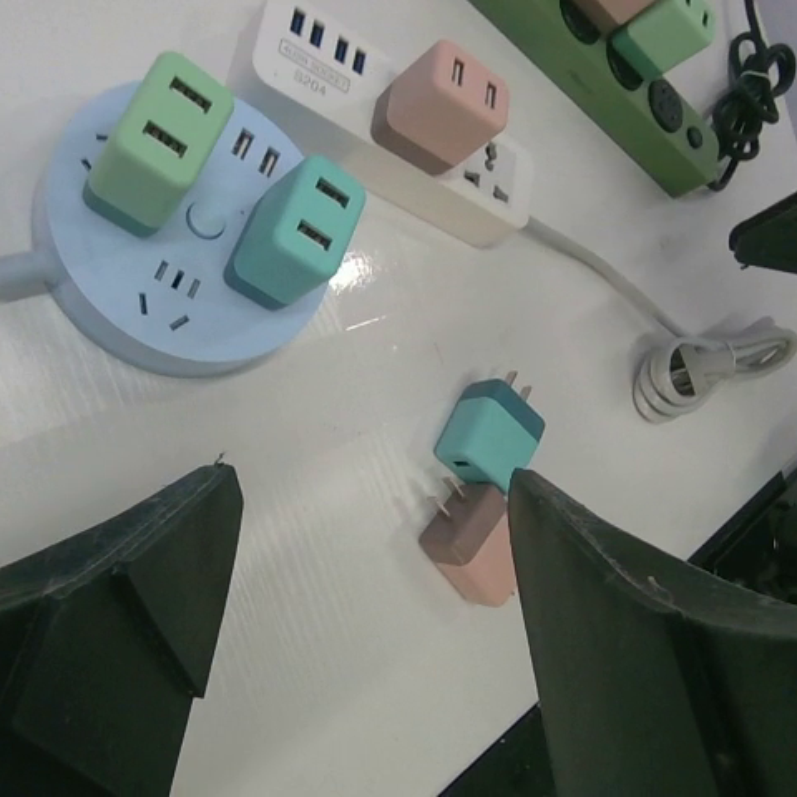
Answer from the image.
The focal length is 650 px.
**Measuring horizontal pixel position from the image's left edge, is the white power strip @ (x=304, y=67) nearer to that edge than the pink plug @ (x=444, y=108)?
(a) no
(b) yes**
b

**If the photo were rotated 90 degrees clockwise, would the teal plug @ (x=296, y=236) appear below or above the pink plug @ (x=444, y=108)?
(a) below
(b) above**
b

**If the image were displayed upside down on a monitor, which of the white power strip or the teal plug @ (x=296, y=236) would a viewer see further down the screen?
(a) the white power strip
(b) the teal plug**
a

